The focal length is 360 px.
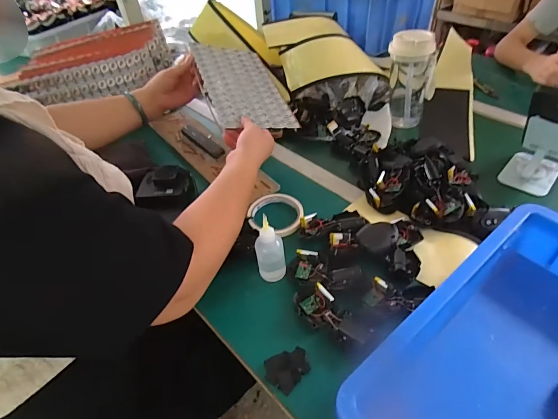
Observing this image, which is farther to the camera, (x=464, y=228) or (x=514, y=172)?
(x=514, y=172)

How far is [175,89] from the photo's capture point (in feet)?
2.435

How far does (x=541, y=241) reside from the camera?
45.1 cm

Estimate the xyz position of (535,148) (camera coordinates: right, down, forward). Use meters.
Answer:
(0.484, -0.115, 0.647)

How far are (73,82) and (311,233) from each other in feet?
2.063

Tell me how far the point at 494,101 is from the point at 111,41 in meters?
0.918

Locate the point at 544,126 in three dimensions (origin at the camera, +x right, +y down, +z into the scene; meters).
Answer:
(0.452, -0.142, 0.583)

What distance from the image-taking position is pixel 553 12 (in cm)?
90.6

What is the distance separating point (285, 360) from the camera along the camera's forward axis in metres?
0.413

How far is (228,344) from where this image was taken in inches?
17.83

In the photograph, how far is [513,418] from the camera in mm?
345

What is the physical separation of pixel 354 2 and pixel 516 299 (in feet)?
2.936

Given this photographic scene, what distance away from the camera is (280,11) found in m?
1.240

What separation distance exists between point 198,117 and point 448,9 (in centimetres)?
169.1

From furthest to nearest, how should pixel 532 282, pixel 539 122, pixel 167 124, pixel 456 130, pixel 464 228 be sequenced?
pixel 167 124
pixel 456 130
pixel 539 122
pixel 464 228
pixel 532 282

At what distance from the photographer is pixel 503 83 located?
3.257ft

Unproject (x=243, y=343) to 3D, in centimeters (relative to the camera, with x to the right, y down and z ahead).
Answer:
(-4.3, 16.6, 44.7)

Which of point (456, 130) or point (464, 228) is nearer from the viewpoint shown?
point (464, 228)

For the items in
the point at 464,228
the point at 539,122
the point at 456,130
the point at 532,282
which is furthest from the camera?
the point at 456,130

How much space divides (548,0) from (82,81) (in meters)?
1.170

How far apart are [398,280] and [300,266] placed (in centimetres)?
13.7

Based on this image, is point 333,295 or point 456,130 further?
point 456,130

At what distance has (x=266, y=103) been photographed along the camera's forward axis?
2.237ft
